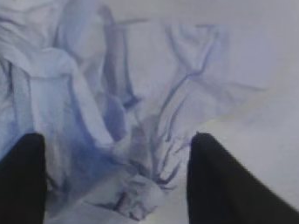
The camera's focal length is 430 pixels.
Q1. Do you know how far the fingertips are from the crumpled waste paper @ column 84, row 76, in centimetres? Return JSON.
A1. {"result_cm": 2.7}

